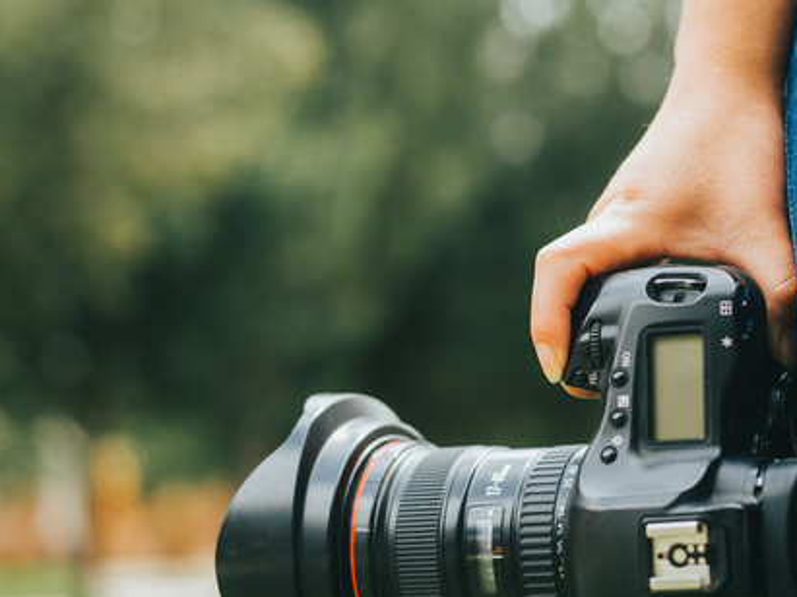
Question: Taking depth into account, what's the distance between the red ring on lens at <353, 555> and the black camera at <567, 528>? Use cm.
Answer: 13.9 centimeters

Question: Can you tell how far the zoom ring at <425, 555> is from the camera? Use cm.
Answer: 73.5 centimeters

Question: Can you estimate how far the camera lens at <396, 555> is from the lens hood at <309, 559>? Use cm.
Answer: 3.3 centimeters

